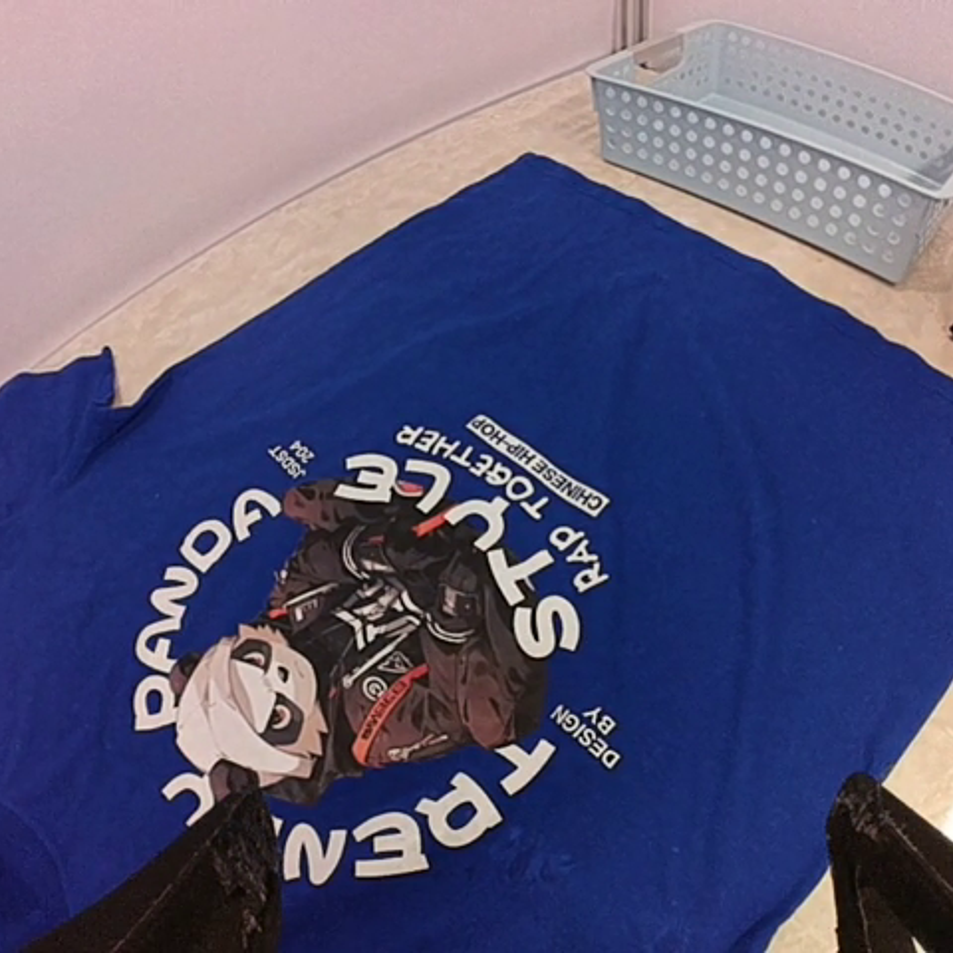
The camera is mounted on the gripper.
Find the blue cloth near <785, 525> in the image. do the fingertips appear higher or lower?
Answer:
lower
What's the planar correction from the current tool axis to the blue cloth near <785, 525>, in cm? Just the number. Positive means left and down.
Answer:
(-12.0, 8.0)
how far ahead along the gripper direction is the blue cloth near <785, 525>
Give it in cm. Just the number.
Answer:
22.6
